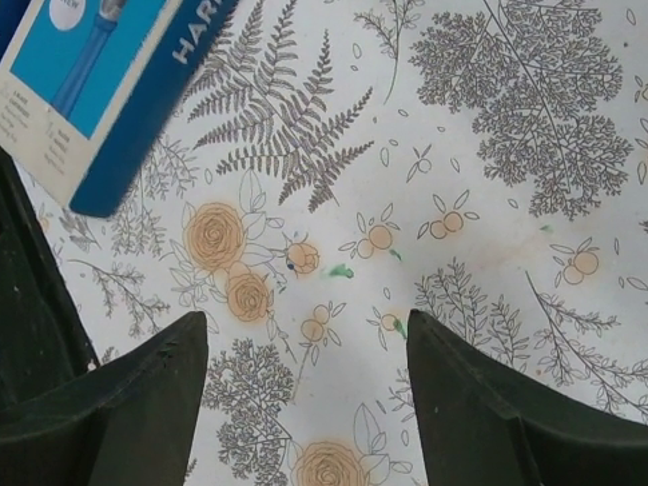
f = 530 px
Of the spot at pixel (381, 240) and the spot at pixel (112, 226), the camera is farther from the spot at pixel (112, 226).
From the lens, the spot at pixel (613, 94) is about 9.2 inches away.
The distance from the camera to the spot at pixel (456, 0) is 10.3 inches.
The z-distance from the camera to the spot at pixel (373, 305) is 10.5 inches.
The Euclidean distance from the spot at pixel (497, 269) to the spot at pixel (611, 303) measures 1.9 inches.
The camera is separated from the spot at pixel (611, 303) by 9.0 inches.
